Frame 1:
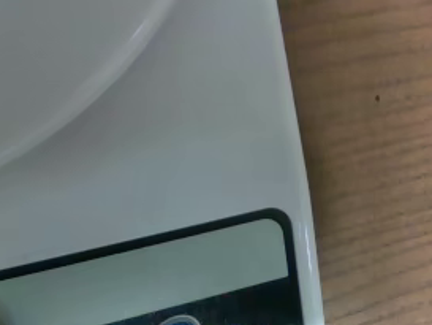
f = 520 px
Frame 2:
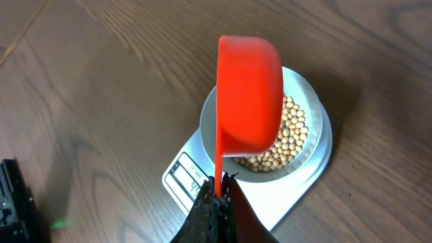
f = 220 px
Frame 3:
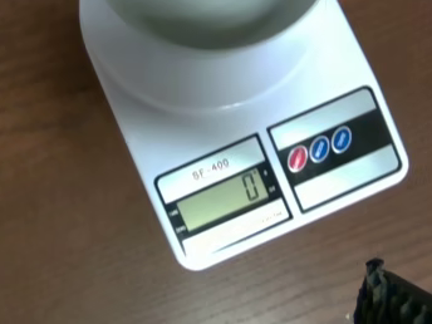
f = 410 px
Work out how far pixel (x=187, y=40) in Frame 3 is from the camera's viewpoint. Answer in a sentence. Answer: The z-distance from the camera to pixel (x=187, y=40) in Frame 3 is 22 centimeters.
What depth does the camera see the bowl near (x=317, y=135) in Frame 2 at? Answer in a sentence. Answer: From where the picture was taken, the bowl near (x=317, y=135) in Frame 2 is about 19 centimeters away.
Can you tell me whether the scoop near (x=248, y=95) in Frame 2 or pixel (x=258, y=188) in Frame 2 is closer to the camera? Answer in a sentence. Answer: Between the scoop near (x=248, y=95) in Frame 2 and pixel (x=258, y=188) in Frame 2, the one more in the foreground is the scoop near (x=248, y=95) in Frame 2.
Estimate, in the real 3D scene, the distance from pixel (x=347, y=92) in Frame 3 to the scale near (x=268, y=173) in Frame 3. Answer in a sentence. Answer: A string stretched from pixel (x=347, y=92) in Frame 3 to the scale near (x=268, y=173) in Frame 3 would measure 7 centimeters.
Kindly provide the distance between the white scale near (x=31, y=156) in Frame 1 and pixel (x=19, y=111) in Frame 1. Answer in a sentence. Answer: A string stretched from the white scale near (x=31, y=156) in Frame 1 to pixel (x=19, y=111) in Frame 1 would measure 1 centimeter.
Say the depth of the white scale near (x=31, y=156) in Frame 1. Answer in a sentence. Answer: The z-distance from the camera to the white scale near (x=31, y=156) in Frame 1 is 9 centimeters.
